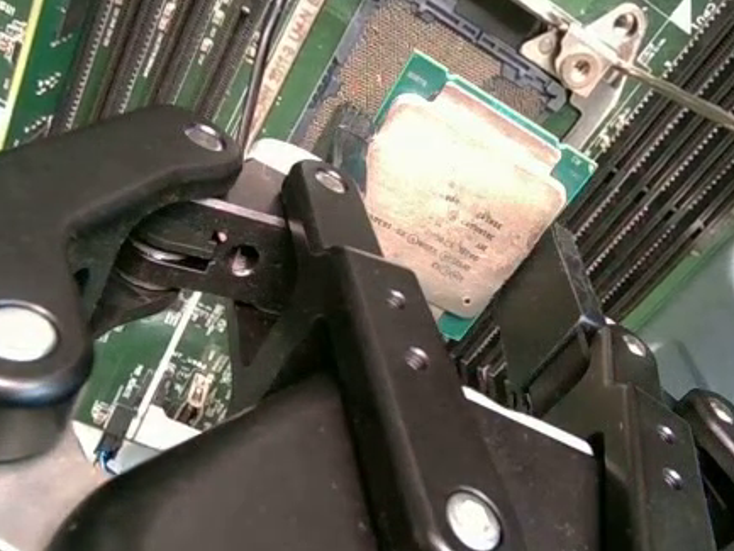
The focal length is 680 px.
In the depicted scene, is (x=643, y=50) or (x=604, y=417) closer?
(x=604, y=417)

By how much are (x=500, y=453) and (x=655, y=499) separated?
0.067ft

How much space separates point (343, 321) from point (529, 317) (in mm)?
69

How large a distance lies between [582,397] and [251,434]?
6.6 centimetres

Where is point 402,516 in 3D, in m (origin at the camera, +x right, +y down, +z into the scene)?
(0.003, 0.023, 0.064)

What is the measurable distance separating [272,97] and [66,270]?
0.332 ft

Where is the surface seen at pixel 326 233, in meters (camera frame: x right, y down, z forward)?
(-0.006, -0.006, 0.102)

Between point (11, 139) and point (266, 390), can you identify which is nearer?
point (266, 390)

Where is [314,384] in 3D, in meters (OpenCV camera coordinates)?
(-0.006, 0.013, 0.082)

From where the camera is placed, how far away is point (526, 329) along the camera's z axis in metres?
0.143

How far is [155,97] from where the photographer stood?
164 millimetres

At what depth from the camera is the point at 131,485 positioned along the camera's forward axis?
2.40 inches

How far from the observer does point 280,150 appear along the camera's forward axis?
136mm

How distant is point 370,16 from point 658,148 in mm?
78

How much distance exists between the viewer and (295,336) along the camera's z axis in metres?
0.098

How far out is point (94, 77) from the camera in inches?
6.33

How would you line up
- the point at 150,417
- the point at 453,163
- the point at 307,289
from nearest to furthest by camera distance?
the point at 307,289, the point at 453,163, the point at 150,417

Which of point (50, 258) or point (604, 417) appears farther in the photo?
point (604, 417)

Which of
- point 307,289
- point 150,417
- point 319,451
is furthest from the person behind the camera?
point 150,417

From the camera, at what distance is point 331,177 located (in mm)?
119

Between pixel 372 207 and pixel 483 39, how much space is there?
4.6cm

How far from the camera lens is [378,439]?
71mm

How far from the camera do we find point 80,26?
0.151 metres
